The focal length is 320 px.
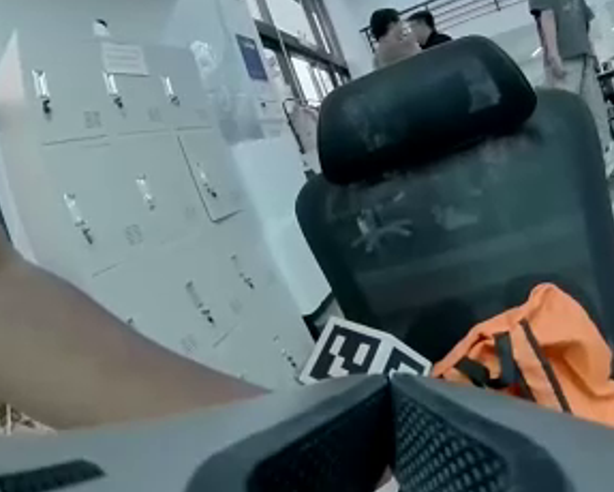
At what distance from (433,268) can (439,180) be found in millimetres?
142

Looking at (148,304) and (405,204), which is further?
(148,304)

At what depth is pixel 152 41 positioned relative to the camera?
6.237 feet

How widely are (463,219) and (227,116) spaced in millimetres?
1803

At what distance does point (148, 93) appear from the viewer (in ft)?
4.308

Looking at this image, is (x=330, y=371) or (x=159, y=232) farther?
(x=159, y=232)

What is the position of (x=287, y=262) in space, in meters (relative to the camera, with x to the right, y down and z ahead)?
(-0.105, 0.087, 1.786)

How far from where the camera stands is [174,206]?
1.341 meters

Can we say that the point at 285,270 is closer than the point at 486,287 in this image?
No

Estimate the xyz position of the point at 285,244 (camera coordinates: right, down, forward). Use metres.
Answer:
(-0.117, -0.005, 1.798)

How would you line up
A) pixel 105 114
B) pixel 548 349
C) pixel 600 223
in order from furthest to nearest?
pixel 105 114
pixel 600 223
pixel 548 349

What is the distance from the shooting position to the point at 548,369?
0.293 metres

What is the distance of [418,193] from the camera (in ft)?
1.605

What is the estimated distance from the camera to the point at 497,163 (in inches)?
16.92

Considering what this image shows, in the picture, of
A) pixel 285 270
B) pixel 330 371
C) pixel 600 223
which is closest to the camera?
pixel 330 371

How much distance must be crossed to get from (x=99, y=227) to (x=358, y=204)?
37.82 inches

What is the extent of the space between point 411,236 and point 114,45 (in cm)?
145.0

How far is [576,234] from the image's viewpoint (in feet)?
1.202

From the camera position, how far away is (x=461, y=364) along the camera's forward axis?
0.343 meters

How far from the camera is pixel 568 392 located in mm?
298

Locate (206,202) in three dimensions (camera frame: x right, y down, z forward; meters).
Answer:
(-0.455, -0.191, 1.481)

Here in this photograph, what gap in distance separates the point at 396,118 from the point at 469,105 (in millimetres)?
113

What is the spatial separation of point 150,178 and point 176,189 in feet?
0.396
